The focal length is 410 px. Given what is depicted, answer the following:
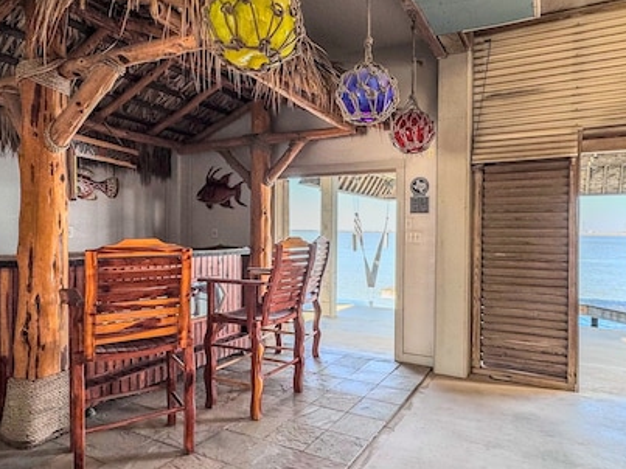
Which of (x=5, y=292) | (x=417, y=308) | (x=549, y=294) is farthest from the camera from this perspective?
(x=417, y=308)

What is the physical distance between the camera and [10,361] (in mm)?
2770

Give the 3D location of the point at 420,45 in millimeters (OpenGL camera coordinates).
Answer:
(1109, 1897, -4159)

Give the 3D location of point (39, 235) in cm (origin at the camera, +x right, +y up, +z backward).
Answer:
(-165, -2, -262)

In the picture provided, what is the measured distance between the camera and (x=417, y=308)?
4.06 metres

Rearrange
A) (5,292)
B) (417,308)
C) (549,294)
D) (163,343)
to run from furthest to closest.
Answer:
(417,308) → (549,294) → (5,292) → (163,343)

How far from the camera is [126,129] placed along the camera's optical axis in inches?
205

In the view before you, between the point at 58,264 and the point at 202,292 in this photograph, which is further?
the point at 202,292

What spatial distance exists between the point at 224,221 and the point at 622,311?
8.41 metres

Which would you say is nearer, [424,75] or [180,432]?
[180,432]

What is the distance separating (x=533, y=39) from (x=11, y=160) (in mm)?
4979

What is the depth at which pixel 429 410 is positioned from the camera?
2878 millimetres

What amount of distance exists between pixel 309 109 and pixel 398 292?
2016 mm

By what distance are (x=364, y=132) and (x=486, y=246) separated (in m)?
1.77

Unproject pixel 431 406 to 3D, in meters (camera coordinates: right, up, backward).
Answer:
(0.91, -1.32, -2.96)

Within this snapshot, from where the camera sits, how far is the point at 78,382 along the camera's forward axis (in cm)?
208

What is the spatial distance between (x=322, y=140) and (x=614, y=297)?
18917mm

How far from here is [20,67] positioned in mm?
2696

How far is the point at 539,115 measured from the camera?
3.39 meters

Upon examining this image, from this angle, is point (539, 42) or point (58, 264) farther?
point (539, 42)

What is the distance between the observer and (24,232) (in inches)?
104

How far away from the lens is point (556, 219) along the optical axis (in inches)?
131

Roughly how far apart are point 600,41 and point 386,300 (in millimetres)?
10339
